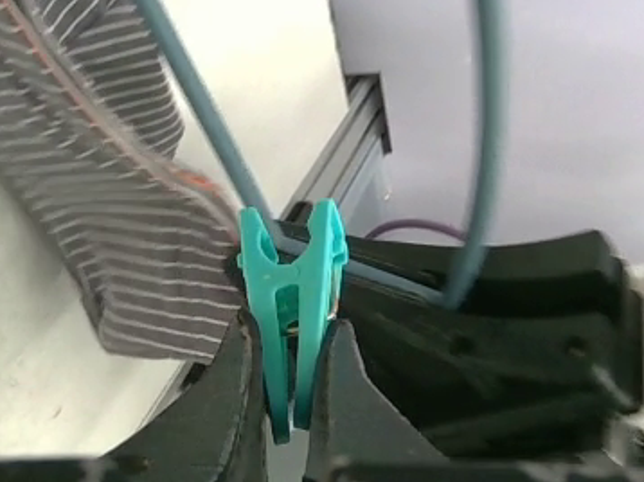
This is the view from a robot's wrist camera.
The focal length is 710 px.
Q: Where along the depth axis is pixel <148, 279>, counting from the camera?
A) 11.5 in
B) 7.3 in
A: A) 11.5 in
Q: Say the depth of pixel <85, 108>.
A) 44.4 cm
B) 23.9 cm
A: B) 23.9 cm
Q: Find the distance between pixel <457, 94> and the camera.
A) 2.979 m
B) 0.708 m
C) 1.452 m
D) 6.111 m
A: B) 0.708 m
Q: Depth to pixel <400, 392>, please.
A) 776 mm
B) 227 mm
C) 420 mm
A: B) 227 mm
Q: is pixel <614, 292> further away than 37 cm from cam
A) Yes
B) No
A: B) No
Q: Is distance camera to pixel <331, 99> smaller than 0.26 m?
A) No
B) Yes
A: A) No
